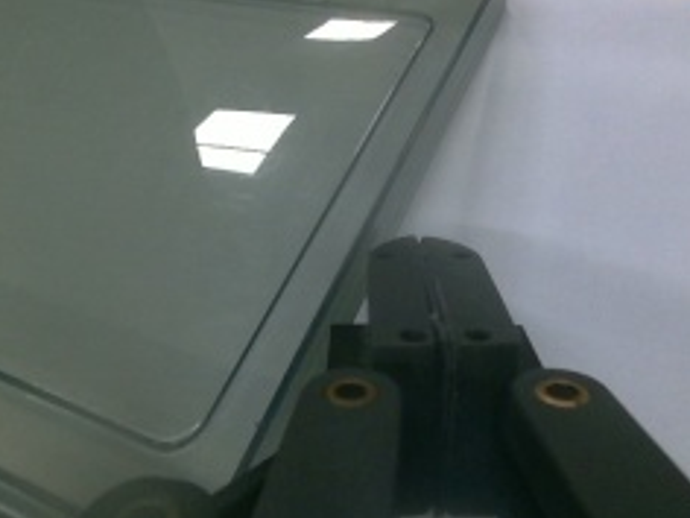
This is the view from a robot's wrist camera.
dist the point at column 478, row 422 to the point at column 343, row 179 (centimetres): 5.3
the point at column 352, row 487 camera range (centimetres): 5.5
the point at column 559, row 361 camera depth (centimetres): 10.5
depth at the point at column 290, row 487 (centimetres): 5.6
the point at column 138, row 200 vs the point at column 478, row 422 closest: point at column 478, row 422
